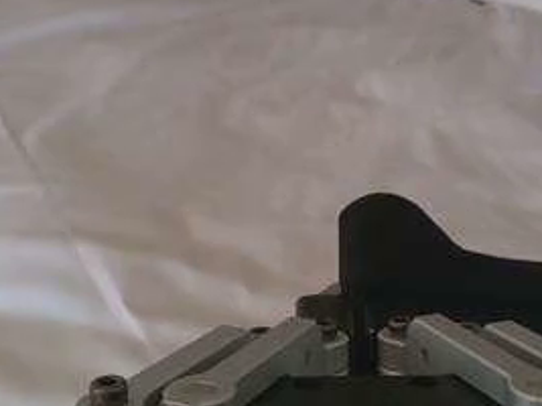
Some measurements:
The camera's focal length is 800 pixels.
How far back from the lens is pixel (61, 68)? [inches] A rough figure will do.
Approximately 37 inches.
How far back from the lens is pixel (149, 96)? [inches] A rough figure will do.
Approximately 34 inches.
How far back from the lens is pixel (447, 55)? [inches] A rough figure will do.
Approximately 39 inches.
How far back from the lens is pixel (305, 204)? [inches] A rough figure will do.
Approximately 27 inches.
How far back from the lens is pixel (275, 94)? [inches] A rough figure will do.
Approximately 35 inches.
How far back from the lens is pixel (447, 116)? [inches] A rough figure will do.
Approximately 33 inches.
